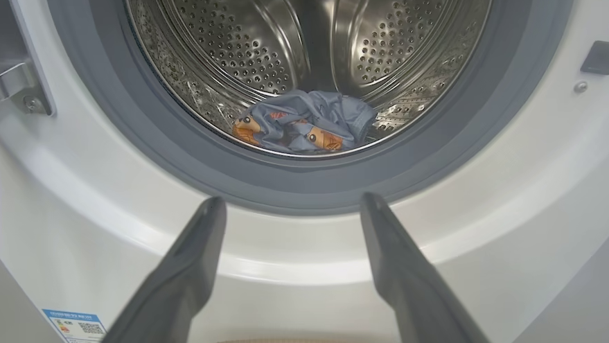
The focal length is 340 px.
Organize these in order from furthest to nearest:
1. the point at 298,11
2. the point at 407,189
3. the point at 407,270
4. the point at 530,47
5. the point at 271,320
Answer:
the point at 298,11, the point at 271,320, the point at 407,189, the point at 530,47, the point at 407,270

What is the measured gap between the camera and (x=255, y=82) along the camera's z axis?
25.08 inches

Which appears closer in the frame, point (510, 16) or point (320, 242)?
point (510, 16)

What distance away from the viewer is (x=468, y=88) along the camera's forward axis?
0.295 metres

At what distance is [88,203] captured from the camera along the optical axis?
0.987 ft

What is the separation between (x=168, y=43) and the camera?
21.96 inches

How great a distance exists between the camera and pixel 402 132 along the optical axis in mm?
358

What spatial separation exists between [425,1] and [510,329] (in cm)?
48.8

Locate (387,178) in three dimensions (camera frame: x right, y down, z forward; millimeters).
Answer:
(73, 6, 308)

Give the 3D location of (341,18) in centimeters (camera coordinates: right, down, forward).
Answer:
(6.0, -25.4, 54.8)

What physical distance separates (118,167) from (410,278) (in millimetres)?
279

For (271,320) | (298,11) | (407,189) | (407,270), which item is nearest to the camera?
(407,270)

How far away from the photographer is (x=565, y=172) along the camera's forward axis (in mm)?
280

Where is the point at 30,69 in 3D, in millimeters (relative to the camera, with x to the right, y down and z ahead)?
(-194, -72, 229)

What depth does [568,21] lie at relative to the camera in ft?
0.708

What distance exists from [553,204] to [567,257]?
0.087 m

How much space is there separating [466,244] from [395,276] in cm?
27.9

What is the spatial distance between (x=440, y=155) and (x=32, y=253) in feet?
1.297

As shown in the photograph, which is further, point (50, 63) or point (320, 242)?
point (320, 242)

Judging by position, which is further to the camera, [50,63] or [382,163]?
[382,163]

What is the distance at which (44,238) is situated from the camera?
32.0 cm

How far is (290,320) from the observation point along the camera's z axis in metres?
0.404

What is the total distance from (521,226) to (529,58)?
0.154 metres
